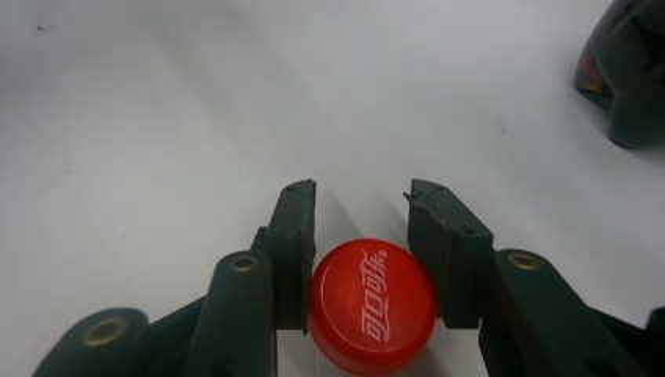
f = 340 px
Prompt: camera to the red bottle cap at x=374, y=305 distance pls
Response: I'd say 6.6 centimetres.

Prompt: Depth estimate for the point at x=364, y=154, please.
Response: Roughly 12.2 centimetres.

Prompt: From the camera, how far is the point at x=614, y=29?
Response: 10.7 centimetres, roughly.

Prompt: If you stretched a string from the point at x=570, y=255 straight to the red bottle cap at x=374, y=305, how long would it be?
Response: 7.2 centimetres or so.

